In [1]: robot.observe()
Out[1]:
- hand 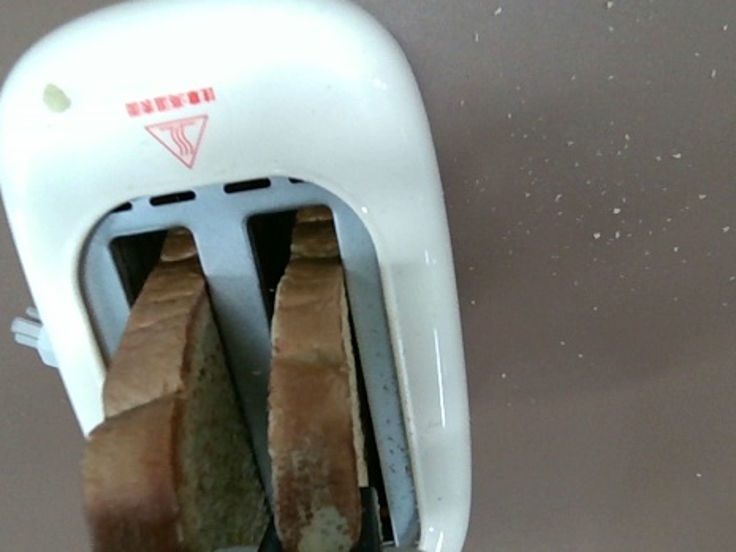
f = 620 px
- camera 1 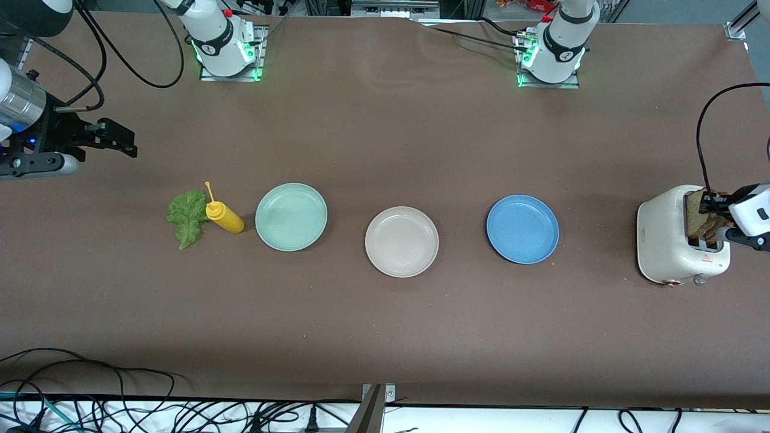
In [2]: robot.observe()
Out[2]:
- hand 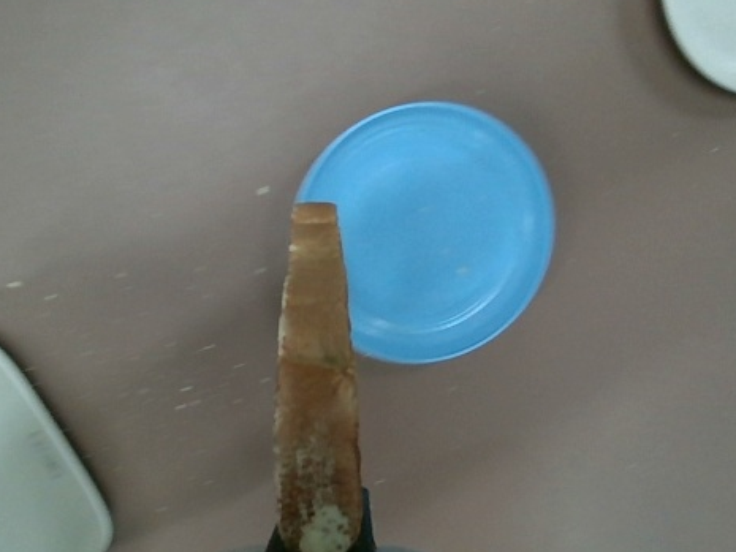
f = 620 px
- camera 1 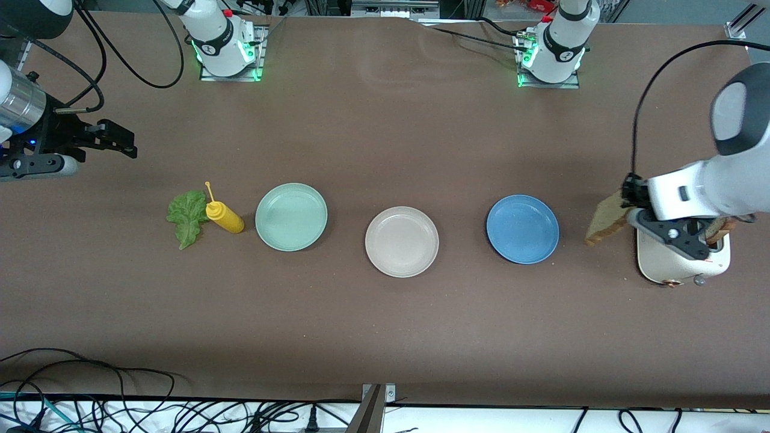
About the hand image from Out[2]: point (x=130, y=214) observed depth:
17.7 in
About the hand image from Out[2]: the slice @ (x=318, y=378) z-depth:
5.3 in
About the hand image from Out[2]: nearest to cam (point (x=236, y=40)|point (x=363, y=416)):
point (x=236, y=40)
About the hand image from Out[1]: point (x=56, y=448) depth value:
15.5 in
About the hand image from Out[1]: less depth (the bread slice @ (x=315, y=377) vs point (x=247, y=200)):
the bread slice @ (x=315, y=377)
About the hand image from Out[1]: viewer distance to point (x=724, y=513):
15.9 in
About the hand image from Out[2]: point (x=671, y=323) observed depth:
21.2 in
